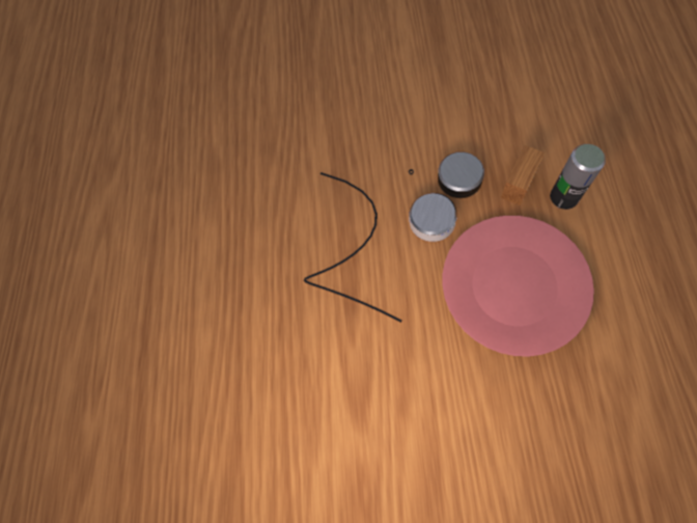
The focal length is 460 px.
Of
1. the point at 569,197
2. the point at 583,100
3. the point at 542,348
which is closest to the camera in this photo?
the point at 542,348

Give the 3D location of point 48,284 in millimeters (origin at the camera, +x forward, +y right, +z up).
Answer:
(896, -547, -42)

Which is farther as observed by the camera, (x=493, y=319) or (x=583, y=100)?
(x=583, y=100)

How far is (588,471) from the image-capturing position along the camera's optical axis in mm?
663

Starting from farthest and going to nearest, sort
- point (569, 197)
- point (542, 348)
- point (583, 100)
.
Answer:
point (583, 100)
point (569, 197)
point (542, 348)

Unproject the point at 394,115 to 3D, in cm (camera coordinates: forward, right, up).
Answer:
(94.5, 9.7, 29.9)

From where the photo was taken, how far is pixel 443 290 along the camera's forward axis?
2.532 feet

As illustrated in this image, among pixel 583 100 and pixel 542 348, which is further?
pixel 583 100

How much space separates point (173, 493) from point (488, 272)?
0.613m

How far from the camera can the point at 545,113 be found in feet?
2.962

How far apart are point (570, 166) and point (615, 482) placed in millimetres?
484

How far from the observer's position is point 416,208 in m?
0.821

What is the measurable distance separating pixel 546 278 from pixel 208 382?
1.955 ft

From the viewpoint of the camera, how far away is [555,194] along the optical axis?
802 millimetres

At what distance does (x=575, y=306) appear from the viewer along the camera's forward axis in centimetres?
74.0

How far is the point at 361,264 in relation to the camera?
832mm

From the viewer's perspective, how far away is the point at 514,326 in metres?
0.752

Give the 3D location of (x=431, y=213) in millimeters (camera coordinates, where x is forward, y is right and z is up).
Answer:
(814, 150, 86)

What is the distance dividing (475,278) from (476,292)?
0.97 inches

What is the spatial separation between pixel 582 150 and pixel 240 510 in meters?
0.766

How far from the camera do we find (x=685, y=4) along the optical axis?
0.963m

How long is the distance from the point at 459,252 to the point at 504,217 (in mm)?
105
